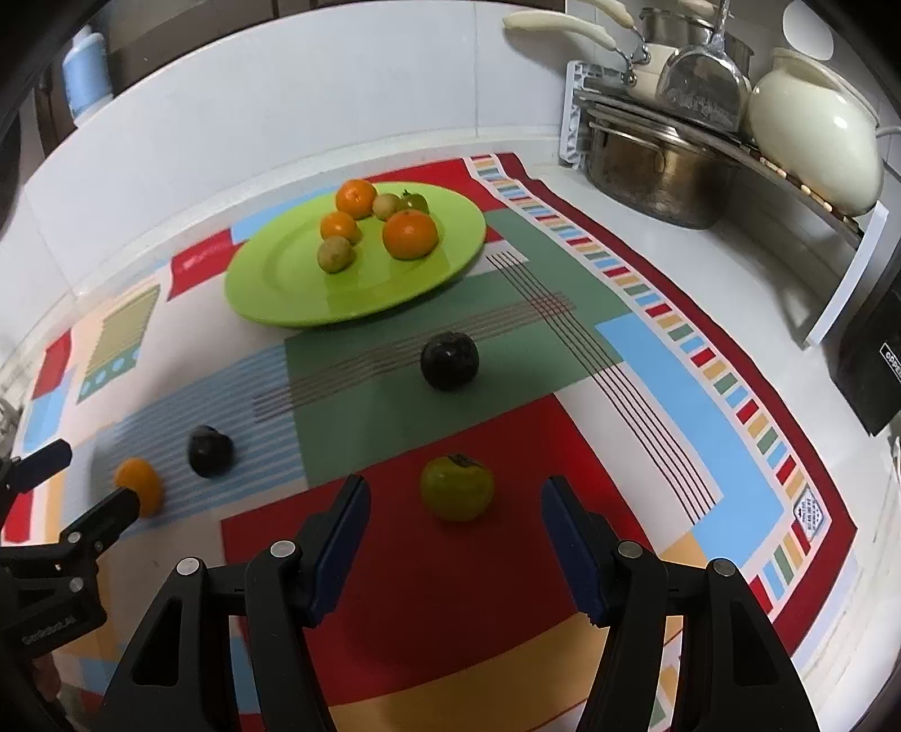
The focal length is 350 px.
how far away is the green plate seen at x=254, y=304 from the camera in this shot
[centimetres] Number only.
20.8
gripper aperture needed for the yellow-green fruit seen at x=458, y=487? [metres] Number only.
0.029
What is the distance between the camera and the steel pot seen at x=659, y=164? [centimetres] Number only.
26.1
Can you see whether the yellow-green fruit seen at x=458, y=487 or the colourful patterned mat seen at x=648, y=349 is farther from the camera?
colourful patterned mat
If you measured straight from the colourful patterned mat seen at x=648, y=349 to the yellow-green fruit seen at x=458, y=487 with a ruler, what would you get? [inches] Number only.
6.0
